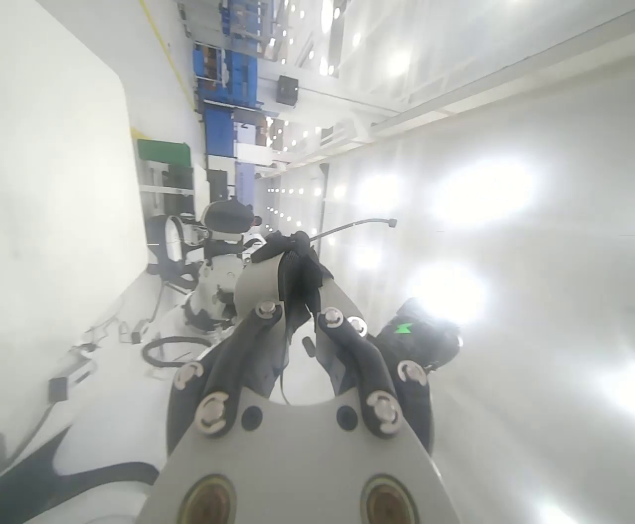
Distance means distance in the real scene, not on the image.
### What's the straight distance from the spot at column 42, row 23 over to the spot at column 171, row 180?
~2.48 metres.

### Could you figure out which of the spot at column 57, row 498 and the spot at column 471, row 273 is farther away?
The spot at column 471, row 273.

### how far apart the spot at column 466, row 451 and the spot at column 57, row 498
~5.16 metres.

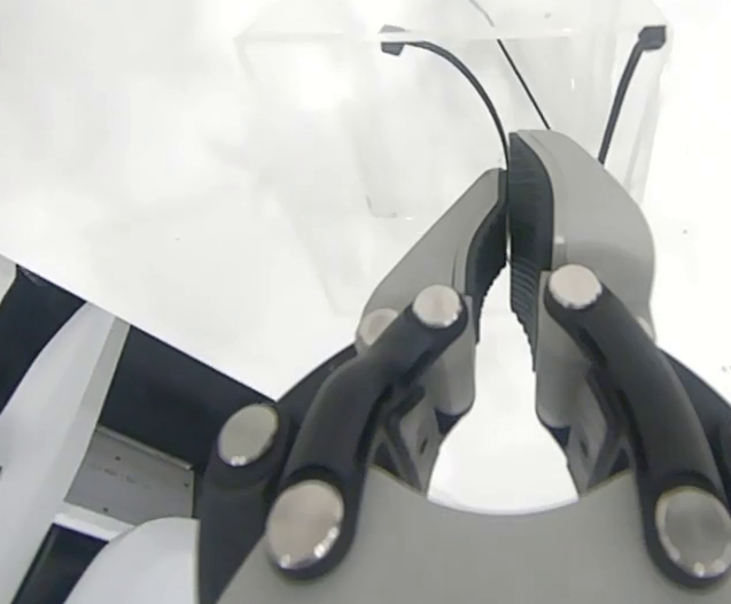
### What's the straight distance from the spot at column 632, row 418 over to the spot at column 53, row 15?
~0.19 metres.

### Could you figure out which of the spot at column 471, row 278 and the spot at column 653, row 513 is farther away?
The spot at column 471, row 278.

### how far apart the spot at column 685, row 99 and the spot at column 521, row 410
~0.20 metres.

